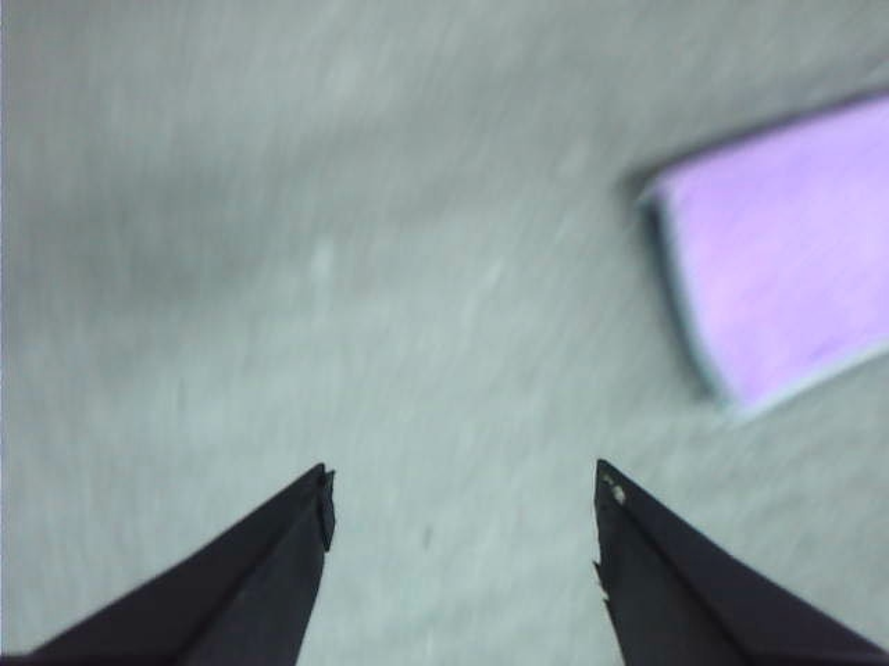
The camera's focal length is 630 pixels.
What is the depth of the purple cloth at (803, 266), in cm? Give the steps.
Physical size ≈ 12.1 cm
Edges: (764, 134), (835, 372)
Apparent size = sqrt((835 - 764)^2 + (372 - 134)^2) = 248 px
Depth = focal length * physical size / apparent size = 630 * 12.1 / 248 = 30.7 cm
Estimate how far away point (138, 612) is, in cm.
7.6
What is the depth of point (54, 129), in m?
0.264
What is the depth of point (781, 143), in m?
0.303
